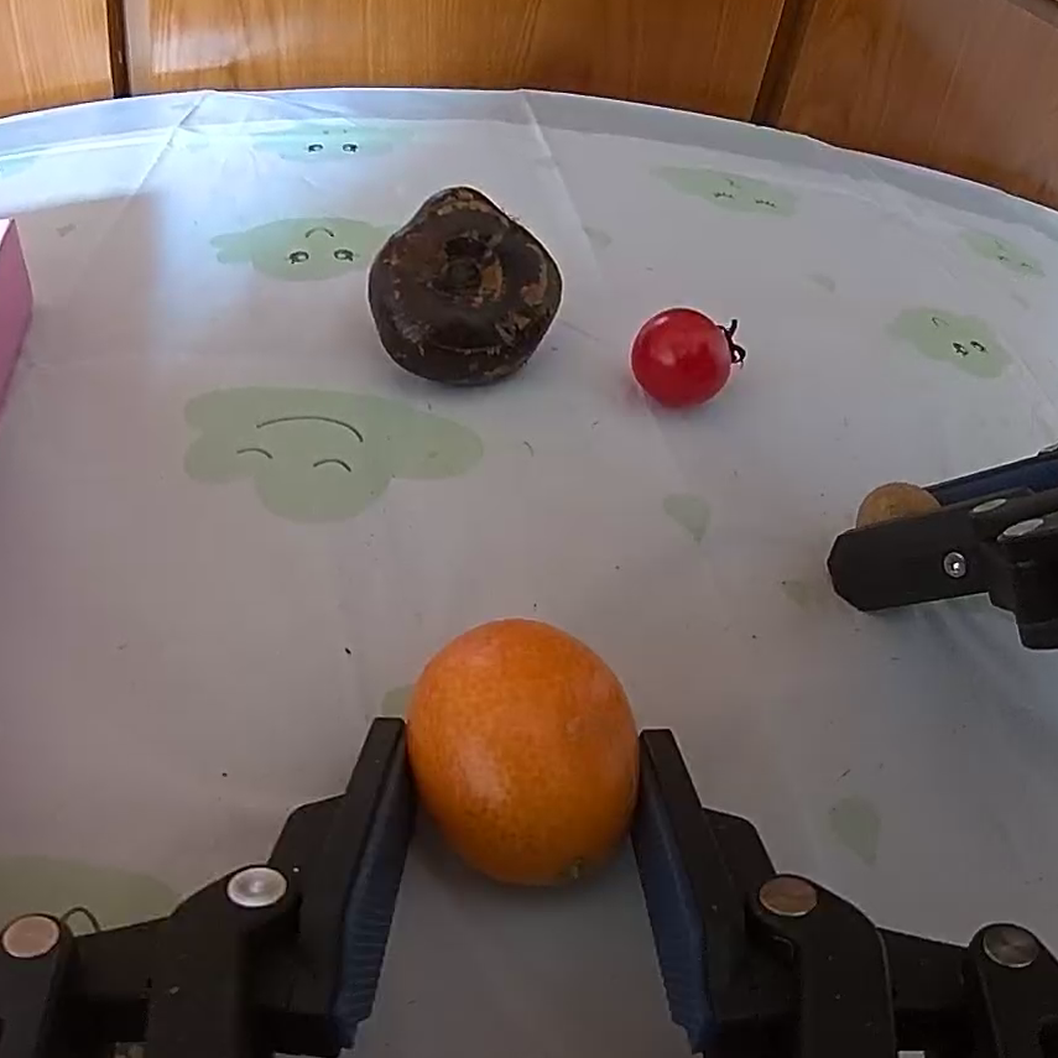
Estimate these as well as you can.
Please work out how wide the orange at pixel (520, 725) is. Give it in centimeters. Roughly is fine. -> I'd say 3 centimeters.
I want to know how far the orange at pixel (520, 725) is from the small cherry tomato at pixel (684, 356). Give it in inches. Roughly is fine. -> Looks like 5 inches.
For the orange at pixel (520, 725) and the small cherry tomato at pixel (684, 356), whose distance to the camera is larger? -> Farther: the small cherry tomato
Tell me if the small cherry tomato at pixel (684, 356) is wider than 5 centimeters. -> no
